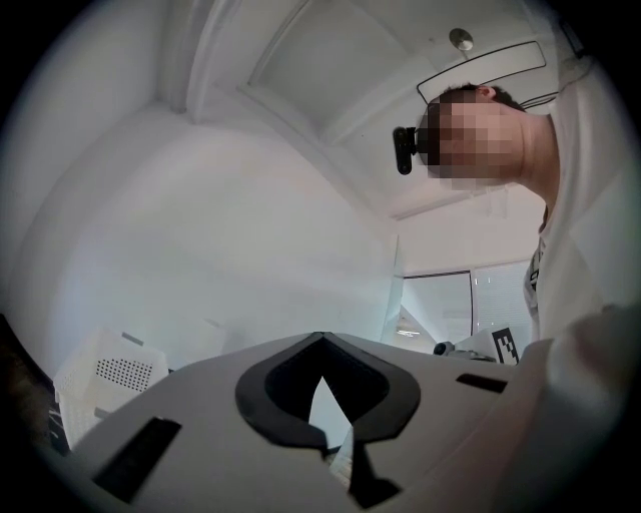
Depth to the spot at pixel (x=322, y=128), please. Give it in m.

1.559

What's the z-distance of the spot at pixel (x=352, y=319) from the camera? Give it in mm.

1276

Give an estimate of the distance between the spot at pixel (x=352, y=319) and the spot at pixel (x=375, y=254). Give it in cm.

77.1

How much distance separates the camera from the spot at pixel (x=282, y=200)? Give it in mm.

1056

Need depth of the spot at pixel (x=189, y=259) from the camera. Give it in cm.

65.2

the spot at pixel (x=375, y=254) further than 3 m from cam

no

